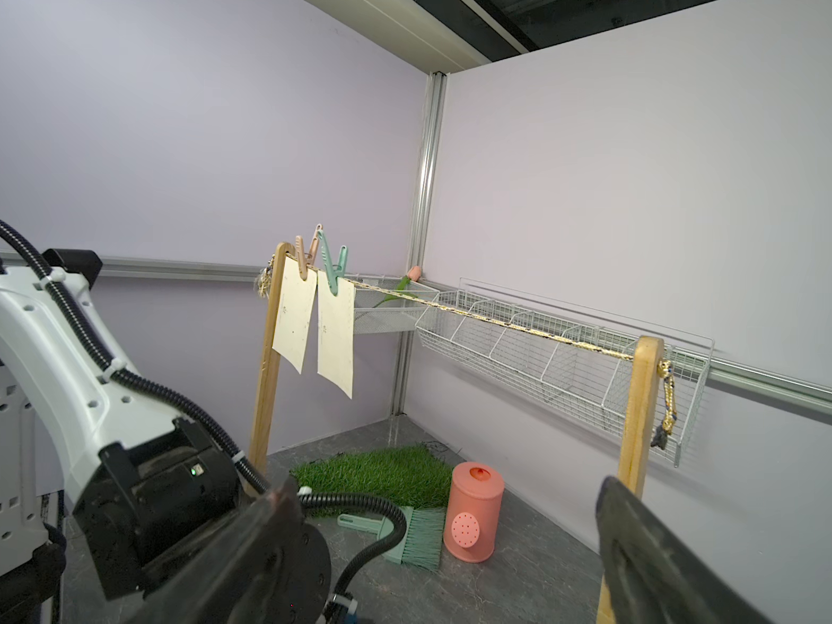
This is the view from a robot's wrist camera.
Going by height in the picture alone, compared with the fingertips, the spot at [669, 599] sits lower.
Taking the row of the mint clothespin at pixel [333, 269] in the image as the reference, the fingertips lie below it.
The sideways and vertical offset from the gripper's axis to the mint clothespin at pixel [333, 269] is 14.9 centimetres left and 9.1 centimetres down.
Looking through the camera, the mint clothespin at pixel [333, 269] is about 46.9 centimetres away.
